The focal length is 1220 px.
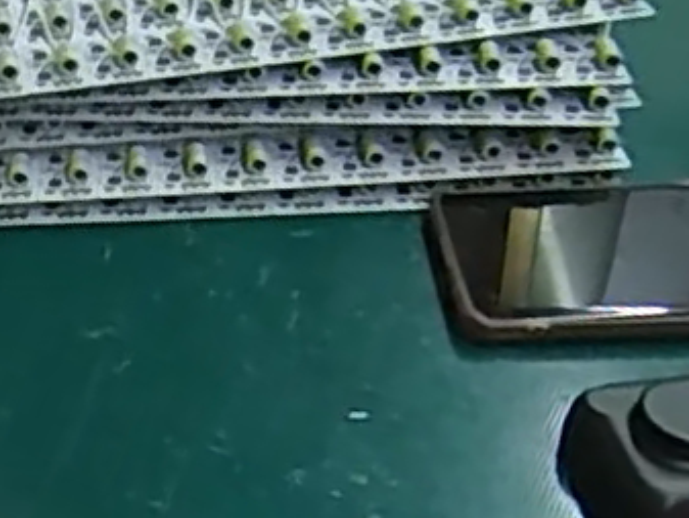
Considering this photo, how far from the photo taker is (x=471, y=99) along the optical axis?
0.47m

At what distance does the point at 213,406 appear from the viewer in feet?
1.25

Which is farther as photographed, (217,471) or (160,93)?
(160,93)

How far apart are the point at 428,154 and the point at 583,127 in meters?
0.06

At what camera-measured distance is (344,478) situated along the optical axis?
36.5cm

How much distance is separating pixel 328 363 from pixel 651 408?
99 mm

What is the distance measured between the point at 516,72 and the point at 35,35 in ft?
0.61

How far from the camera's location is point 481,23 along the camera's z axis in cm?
48.0

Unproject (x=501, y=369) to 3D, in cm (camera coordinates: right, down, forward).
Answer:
(4.9, 3.5, 40.6)

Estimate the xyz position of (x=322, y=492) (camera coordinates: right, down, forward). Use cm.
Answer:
(-0.7, 6.7, 36.2)

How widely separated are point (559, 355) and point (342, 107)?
124mm

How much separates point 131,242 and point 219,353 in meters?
0.07

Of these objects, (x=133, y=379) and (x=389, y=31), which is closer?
(x=133, y=379)

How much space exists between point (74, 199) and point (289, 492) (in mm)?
152

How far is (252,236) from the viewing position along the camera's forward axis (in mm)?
455

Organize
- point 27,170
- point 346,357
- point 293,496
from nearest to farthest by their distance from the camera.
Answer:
point 293,496 < point 346,357 < point 27,170

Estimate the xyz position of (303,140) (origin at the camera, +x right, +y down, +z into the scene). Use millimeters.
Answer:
(-16, -45, 468)

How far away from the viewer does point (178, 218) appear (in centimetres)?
45.8

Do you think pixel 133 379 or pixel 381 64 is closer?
pixel 133 379

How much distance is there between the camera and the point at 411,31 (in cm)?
47.4

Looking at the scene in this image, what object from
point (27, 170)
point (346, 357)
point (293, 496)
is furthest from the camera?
point (27, 170)

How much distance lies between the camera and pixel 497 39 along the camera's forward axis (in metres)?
0.48

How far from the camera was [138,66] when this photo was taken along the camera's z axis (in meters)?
0.45
